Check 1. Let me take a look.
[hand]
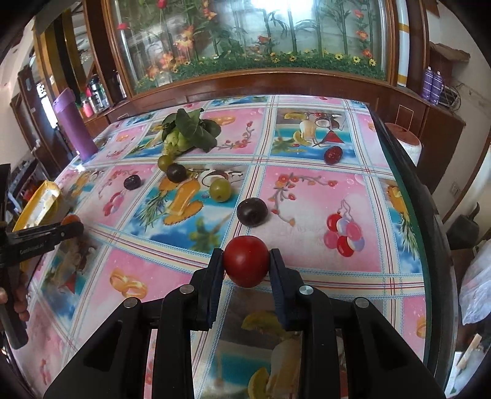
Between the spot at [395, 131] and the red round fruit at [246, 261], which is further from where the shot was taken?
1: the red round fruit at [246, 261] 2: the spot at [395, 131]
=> 2: the spot at [395, 131]
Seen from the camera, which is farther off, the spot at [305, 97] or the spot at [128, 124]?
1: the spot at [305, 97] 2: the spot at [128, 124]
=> 2: the spot at [128, 124]
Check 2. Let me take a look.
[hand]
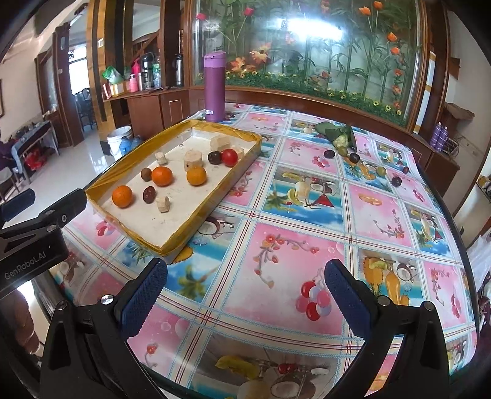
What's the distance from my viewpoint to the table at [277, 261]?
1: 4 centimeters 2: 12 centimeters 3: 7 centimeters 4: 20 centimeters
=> 4: 20 centimeters
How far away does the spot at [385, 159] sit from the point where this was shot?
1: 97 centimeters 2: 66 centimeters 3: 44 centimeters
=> 3: 44 centimeters
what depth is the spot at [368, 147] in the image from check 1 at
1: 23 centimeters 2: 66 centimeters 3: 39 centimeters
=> 1: 23 centimeters
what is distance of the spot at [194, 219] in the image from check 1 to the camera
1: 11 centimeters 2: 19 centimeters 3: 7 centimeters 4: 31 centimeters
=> 2: 19 centimeters
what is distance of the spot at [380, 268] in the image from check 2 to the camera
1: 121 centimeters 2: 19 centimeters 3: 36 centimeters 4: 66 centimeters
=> 2: 19 centimeters
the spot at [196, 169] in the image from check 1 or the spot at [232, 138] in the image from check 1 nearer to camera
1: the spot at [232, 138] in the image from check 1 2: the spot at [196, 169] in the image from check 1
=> 2: the spot at [196, 169] in the image from check 1
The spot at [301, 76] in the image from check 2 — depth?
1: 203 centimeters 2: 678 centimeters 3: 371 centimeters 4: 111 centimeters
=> 4: 111 centimeters
